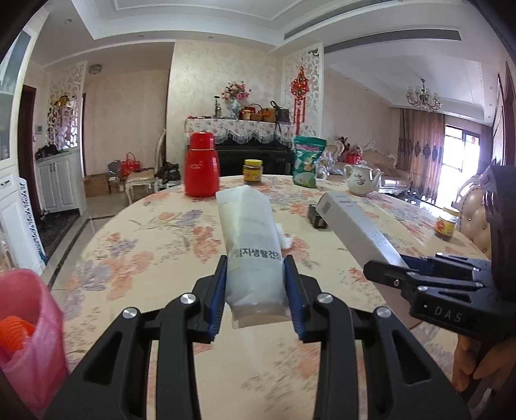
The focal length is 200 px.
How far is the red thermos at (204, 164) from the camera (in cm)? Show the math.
Actual span: about 12.4 cm
Edges: (185, 164), (219, 165)
Apparent span = sqrt((219 - 185)^2 + (165 - 164)^2) = 34 px
Depth = focal length * actual span / apparent span = 200 * 12.4 / 34 = 72.9 cm
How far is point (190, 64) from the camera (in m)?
2.11
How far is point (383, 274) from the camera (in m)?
0.13
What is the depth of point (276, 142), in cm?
277.0
